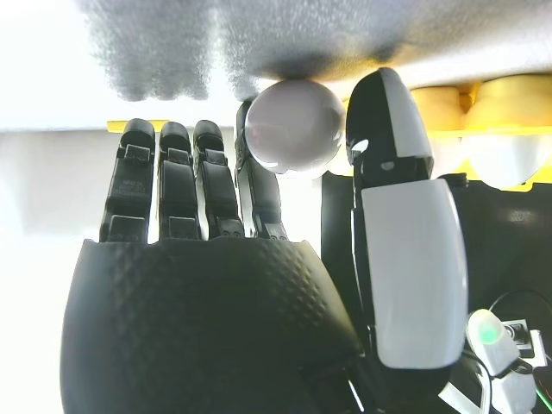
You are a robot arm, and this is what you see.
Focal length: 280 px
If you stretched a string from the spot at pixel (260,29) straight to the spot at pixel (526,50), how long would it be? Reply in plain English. distance from the spot at pixel (260,29) to the spot at pixel (526,50) is roughly 0.091 metres
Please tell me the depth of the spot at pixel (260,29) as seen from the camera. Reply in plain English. The spot at pixel (260,29) lies at roughly 0.072 metres from the camera.
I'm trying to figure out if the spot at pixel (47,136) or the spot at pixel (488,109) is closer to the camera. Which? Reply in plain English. From the camera's viewpoint, the closer of the spot at pixel (47,136) and the spot at pixel (488,109) is the spot at pixel (488,109).
